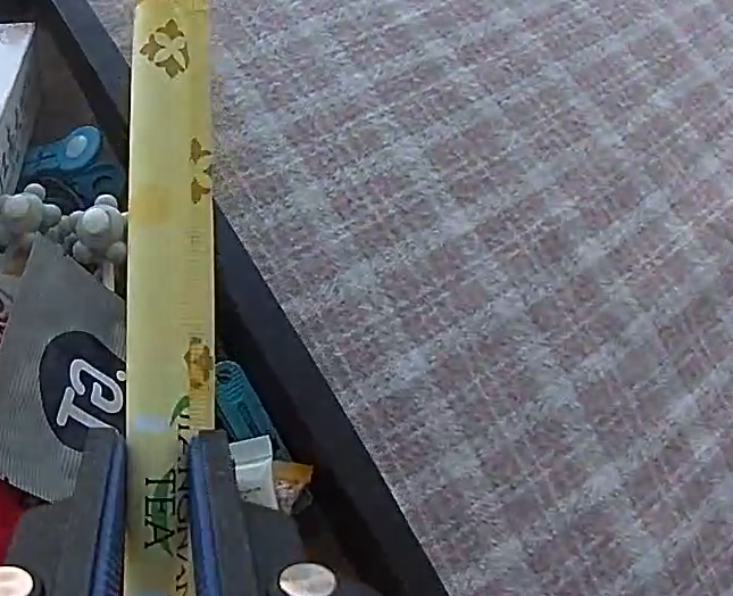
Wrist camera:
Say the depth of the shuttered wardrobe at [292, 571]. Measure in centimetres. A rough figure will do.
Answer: Shuttered wardrobe not found.
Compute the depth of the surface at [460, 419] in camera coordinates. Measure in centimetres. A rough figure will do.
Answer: 25
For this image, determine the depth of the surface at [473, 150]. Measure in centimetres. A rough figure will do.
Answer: 30
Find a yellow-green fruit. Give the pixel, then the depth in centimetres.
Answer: No yellow-green fruit in this image.
